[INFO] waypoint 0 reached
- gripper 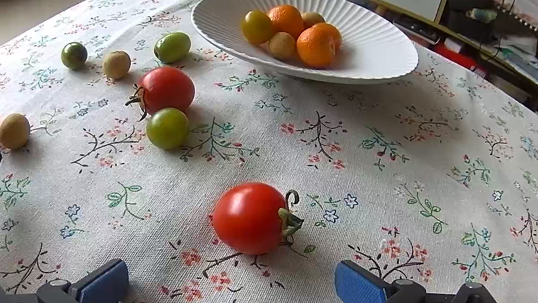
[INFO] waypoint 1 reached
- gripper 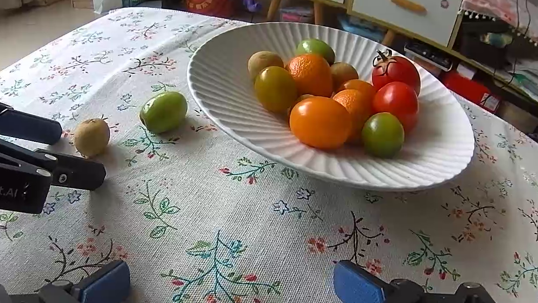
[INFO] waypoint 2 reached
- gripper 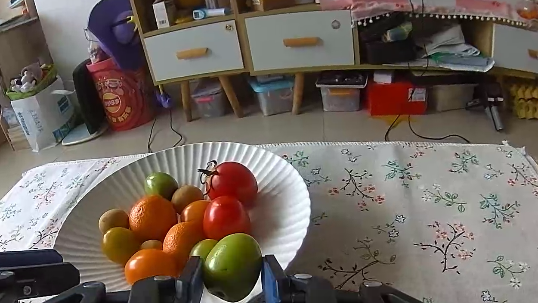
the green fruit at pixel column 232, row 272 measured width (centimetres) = 2.3
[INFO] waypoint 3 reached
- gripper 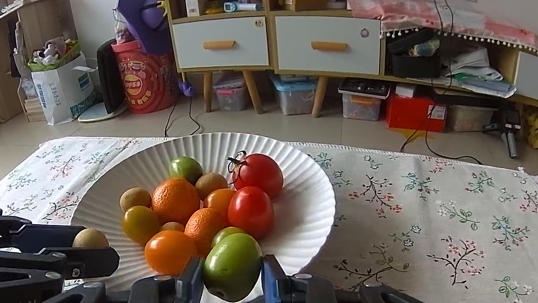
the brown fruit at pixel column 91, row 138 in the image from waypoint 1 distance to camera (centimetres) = 19.3
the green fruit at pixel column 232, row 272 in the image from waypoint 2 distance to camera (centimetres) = 12.8
